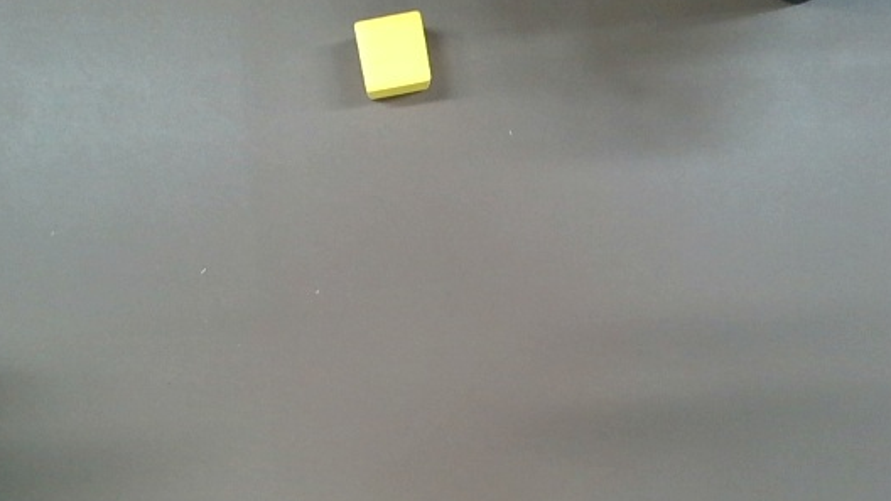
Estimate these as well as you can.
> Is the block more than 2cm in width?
Yes.
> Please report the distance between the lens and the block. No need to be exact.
Maybe 48cm.
